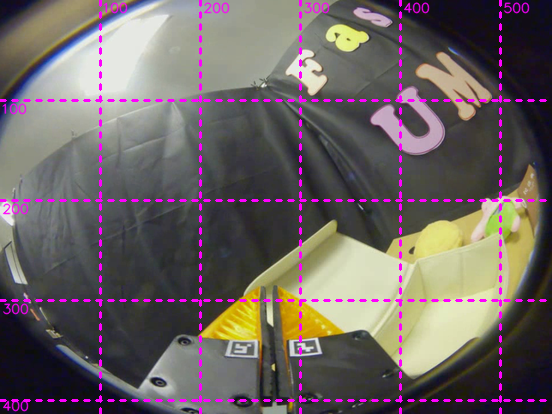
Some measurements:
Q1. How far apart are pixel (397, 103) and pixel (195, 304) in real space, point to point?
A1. It comes to 132.3 centimetres.

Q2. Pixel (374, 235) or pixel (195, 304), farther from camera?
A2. Pixel (374, 235) sits farther back.

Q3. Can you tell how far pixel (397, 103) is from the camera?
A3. I'd estimate 62.1 centimetres.

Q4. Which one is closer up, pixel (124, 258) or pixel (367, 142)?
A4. It looks like pixel (124, 258) is nearer.

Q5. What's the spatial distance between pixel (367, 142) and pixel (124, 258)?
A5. roughly 127.1 centimetres

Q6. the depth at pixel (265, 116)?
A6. Estimated at 103.7 centimetres.

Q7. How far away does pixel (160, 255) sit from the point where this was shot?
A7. 58.5 centimetres, roughly.

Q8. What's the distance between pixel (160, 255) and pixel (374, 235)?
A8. Roughly 101.6 centimetres in a straight line.

